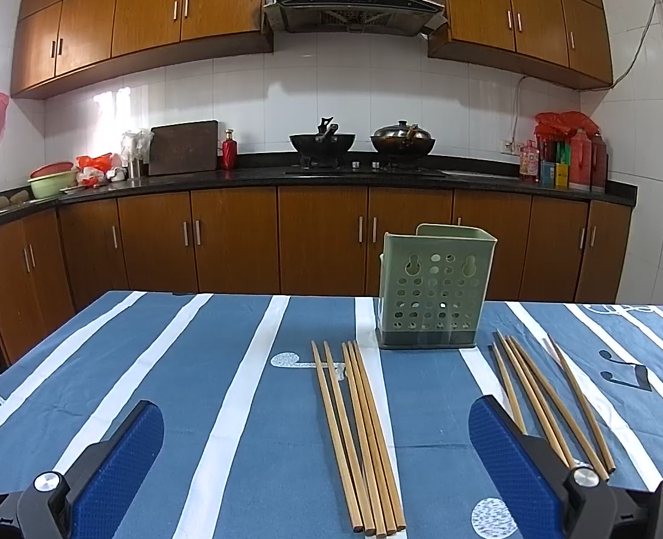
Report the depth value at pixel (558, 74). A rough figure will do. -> Looks like 166cm.
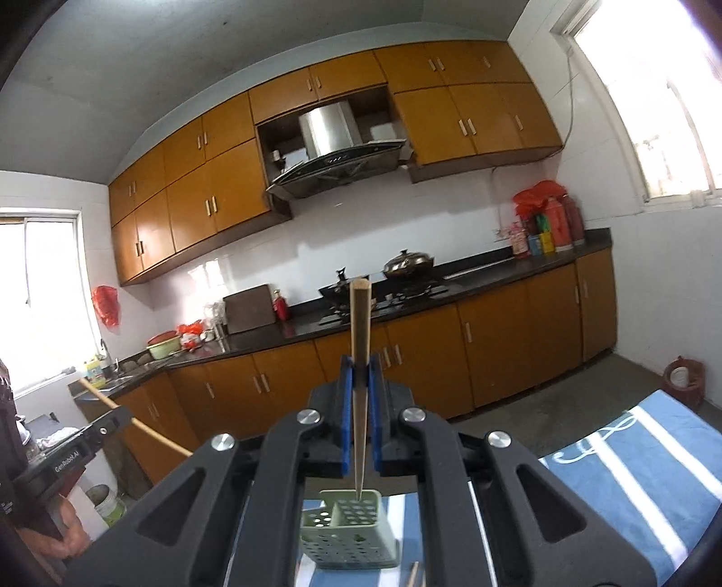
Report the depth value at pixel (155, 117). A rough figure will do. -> Looks like 146cm.
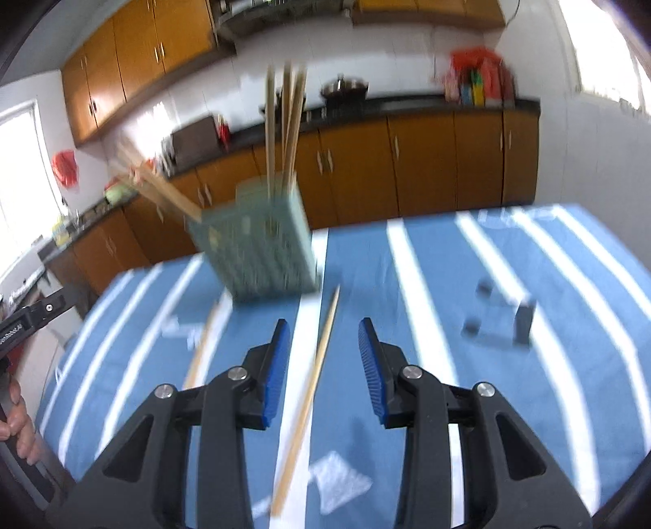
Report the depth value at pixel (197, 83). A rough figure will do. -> Looks like 138cm.
